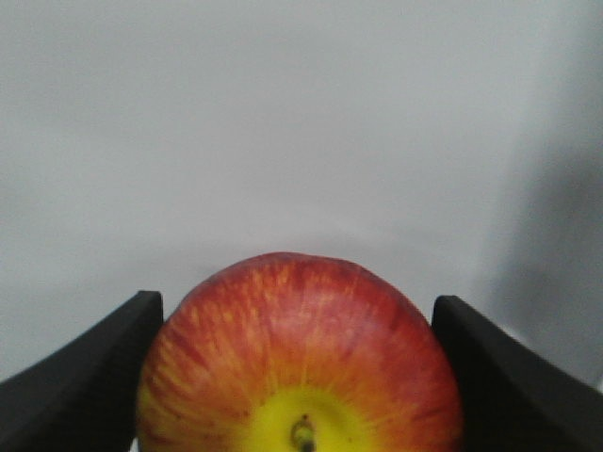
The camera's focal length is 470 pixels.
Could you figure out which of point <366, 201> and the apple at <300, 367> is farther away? The more distant is point <366, 201>.
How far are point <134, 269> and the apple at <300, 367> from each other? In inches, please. Somewhere around 4.0 inches.
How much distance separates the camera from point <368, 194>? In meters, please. Roughly 0.160 meters.
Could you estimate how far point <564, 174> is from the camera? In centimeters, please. 15.4 centimeters, roughly.
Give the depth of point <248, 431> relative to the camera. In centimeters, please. Maybe 8.7 centimeters.
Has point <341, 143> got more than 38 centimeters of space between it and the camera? no
